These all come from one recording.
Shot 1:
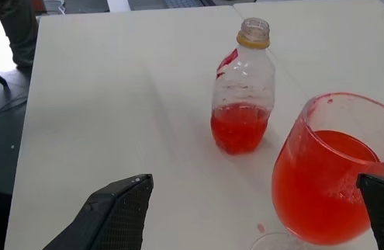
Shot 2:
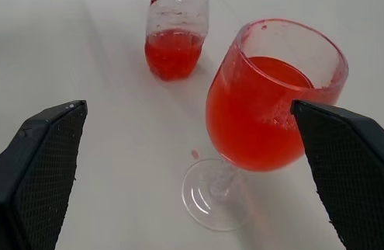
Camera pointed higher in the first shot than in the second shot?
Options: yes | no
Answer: yes
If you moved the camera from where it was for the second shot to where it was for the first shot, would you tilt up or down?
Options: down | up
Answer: up
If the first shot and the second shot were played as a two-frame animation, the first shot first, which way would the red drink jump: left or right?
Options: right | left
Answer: left
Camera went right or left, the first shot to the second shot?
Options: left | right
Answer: right
